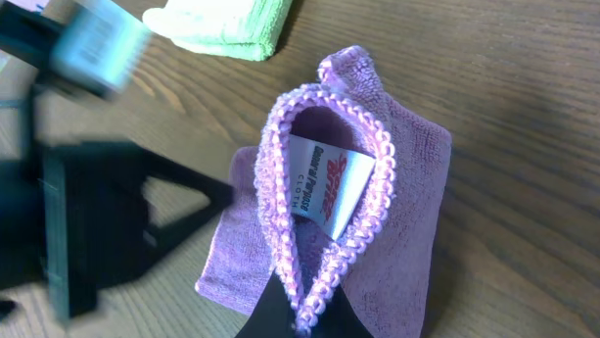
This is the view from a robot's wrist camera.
Q: Find the difference in distance from the camera, the spot at (433, 52) versus the spot at (211, 184). Measure in millimetres. Just the number.
A: 39
Q: How far away from the viewer does the spot at (516, 270) sit, in millimetres? Just the number.
A: 172
Q: Estimate the distance from the camera to the spot at (218, 139). Measure in millimetres. Just the number.
A: 291
